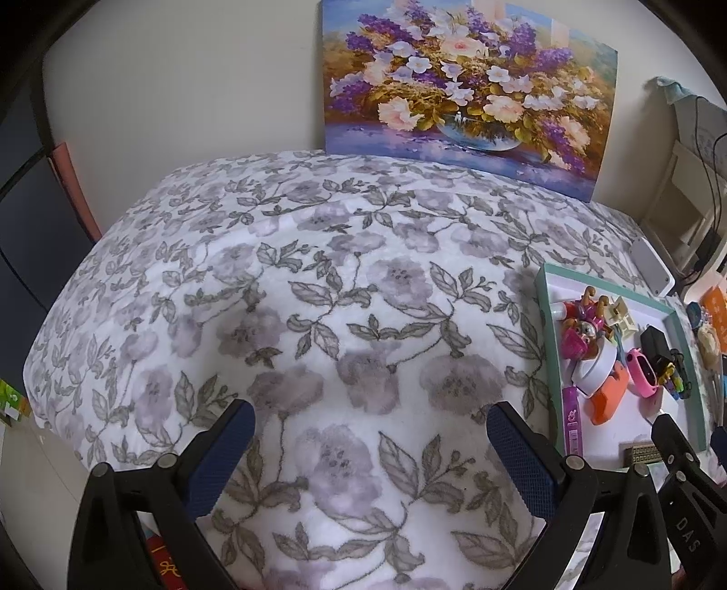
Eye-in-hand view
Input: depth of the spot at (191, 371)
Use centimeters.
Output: 23.7 cm
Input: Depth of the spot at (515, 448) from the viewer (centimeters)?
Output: 8.1 cm
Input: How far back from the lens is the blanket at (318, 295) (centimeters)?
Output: 29.0 cm
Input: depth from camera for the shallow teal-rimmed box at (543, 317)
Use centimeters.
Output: 25.9 cm
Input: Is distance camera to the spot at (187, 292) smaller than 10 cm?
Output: no
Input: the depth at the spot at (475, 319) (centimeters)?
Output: 26.9 cm
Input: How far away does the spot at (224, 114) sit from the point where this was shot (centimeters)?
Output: 49.0 cm
